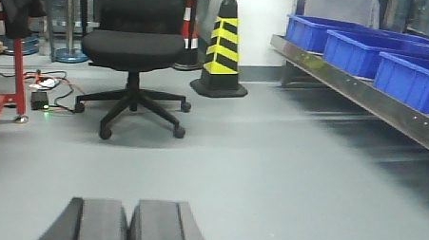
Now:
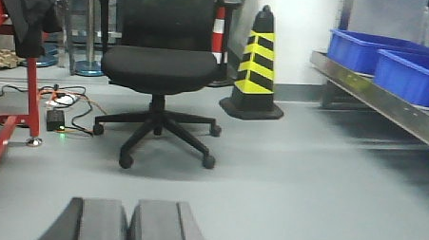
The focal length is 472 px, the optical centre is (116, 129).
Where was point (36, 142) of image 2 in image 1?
[23, 119]
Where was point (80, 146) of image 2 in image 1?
[63, 122]
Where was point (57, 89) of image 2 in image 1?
[40, 74]
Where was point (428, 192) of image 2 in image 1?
[370, 153]
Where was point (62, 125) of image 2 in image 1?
[46, 104]
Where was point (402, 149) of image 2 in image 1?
[351, 119]
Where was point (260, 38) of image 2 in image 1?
[225, 23]
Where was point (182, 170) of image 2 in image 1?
[156, 140]
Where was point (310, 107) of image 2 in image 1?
[271, 86]
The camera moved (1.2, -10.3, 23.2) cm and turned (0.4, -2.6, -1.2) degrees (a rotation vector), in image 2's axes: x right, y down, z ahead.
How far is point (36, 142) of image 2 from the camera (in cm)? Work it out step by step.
In image 1: (23, 119)
Lens distortion: small
Corrected for the turn = (23, 119) rotated by (-0.4, 2.6, 1.2) degrees = (45, 121)
Disparity in y = 121 - 142 = -21 px
Pixels from centre = 121 - 129 = -8 px
Depth = (focal length · move down - pixels from centre · move ahead) / disparity = (472 · (-10.3) - (-8) · 23.2) / (-21) = (-4861.6 - (-185.6)) / (-21) = -4676 / (-21) = 222.7 cm
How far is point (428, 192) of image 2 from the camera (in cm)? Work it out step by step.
In image 1: (370, 153)
Lens distortion: small
Corrected for the turn = (370, 153) rotated by (-0.4, 2.6, 1.2) degrees = (398, 163)
Disparity in x = 398 - 428 = -30 px
Pixels from centre = 398 - 116 = 282 px
Depth = (focal length · move right - pixels from centre · move ahead) / disparity = (472 · 1.2 - 282 · 23.2) / (-30) = (566.4 - 6542.4) / (-30) = -5976 / (-30) = 199.2 cm
